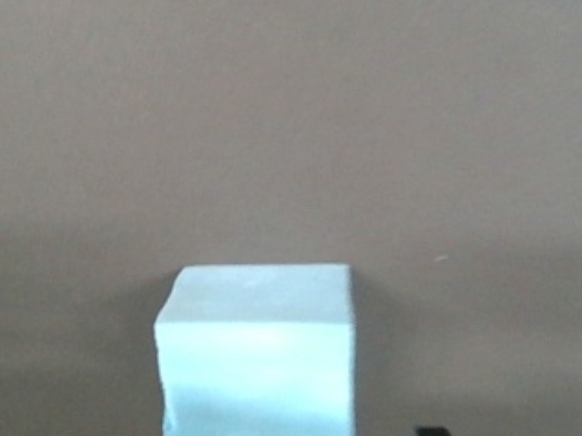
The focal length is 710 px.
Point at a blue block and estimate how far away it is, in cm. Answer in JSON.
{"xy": [254, 338], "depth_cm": 21.8}
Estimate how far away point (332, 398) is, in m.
0.219
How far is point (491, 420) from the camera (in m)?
0.276
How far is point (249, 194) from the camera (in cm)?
26.4
